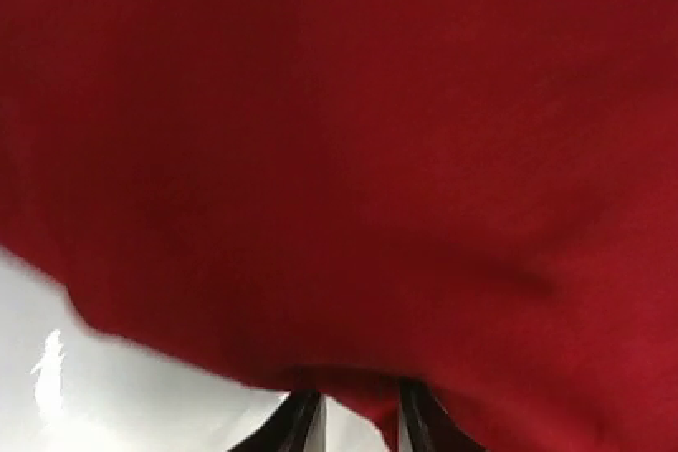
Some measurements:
- What forward distance along the approach axis separates the fingertips from the red cloth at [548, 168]?
- 2.7 cm
- For alignment with the red cloth, would you move the gripper left or right?
- right
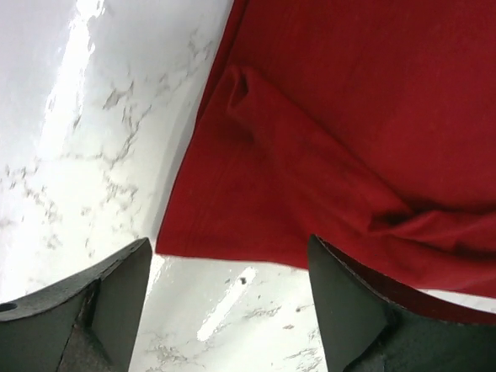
- What forward distance along the approach axis separates the fingertips from the red cloth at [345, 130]?
- 7.2 cm
- For alignment with the red cloth, would you move the gripper left or right?
- right
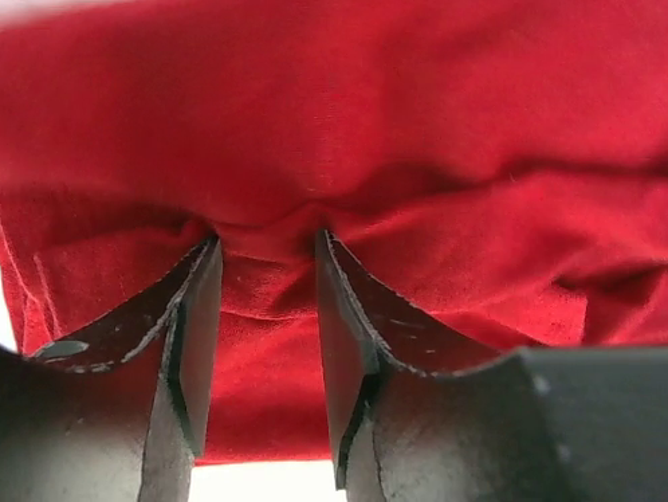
- What forward distance along the approach axis separates the fingertips from the red cloth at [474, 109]?
- 2.6 cm
- For alignment with the red cloth, would you move the gripper left or right?
- right
